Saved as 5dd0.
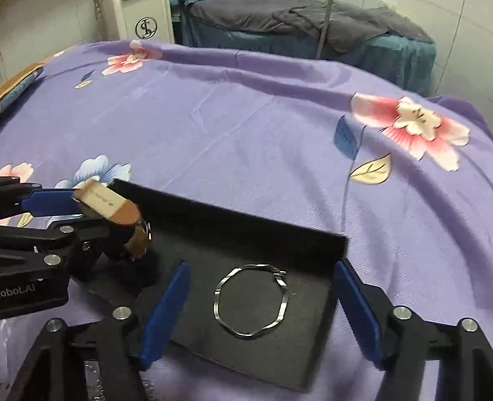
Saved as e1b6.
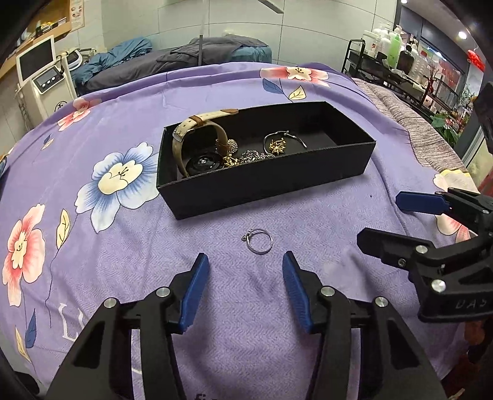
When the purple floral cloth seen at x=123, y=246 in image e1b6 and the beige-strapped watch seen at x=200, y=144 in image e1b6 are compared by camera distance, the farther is the beige-strapped watch.
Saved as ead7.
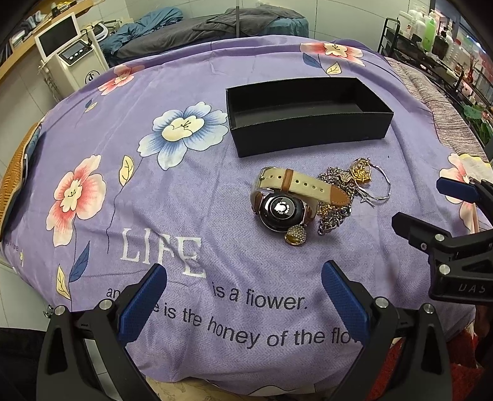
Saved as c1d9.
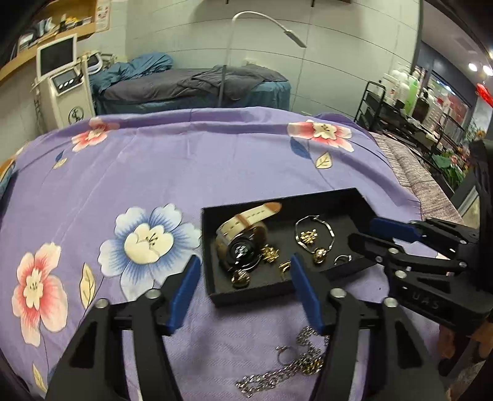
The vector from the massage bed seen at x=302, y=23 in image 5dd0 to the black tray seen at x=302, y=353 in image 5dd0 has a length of eighty-four centimetres.
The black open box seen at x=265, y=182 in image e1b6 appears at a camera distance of fourteen centimetres.
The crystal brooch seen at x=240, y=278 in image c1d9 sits seventeen centimetres from the camera.
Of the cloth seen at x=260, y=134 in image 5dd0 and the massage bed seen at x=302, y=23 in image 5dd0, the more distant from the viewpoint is the massage bed.
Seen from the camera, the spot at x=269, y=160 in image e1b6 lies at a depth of thirteen centimetres.
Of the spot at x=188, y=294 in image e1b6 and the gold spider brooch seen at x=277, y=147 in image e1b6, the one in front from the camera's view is the spot at x=188, y=294 in image e1b6.
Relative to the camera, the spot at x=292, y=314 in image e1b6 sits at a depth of ten centimetres.
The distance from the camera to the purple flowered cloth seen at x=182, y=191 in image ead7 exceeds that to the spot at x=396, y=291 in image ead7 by eight centimetres.
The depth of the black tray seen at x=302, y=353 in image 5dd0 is thirteen centimetres.
